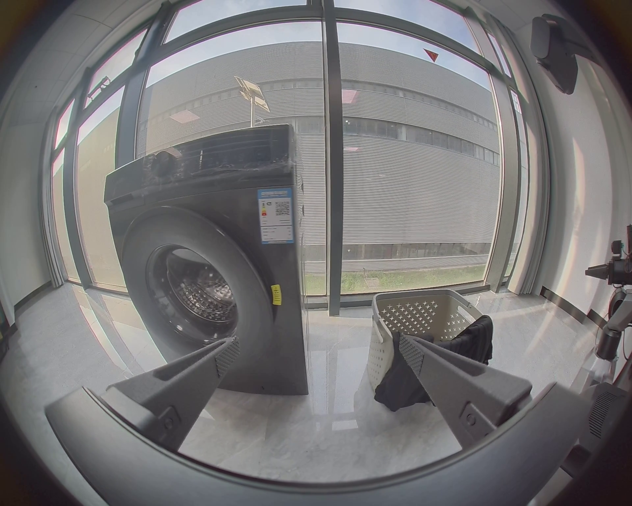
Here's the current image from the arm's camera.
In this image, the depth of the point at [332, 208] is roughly 81.8 cm.
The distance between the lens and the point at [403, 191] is 94.8 cm.
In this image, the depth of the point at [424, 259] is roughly 109.3 cm.
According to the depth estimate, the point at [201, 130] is 78.8 cm from the camera.
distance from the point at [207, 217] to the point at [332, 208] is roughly 60.3 cm
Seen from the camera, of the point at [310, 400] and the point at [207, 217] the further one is the point at [310, 400].
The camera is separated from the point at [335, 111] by 66.8 cm.
